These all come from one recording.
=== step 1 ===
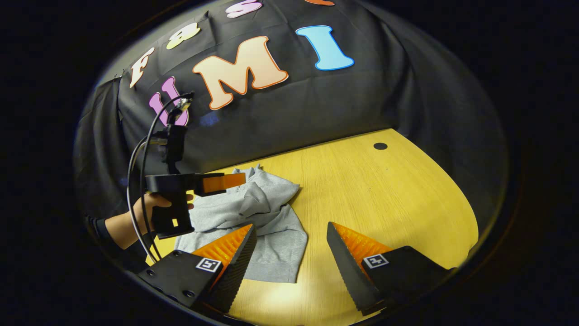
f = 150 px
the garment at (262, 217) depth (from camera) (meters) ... 0.34
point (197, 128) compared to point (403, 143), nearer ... point (403, 143)
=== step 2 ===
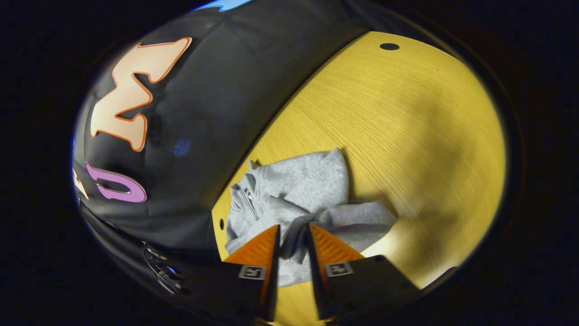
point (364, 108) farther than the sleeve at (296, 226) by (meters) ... 0.06
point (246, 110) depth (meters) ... 0.35
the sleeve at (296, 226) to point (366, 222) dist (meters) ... 0.08
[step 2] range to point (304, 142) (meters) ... 0.29
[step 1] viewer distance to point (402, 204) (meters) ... 0.25
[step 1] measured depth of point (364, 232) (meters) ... 0.24
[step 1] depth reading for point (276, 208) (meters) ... 0.36
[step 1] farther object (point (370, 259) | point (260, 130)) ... point (260, 130)
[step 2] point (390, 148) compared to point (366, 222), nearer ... point (366, 222)
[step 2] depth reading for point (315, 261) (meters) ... 0.07
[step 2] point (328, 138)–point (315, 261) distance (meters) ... 0.22
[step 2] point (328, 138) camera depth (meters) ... 0.24
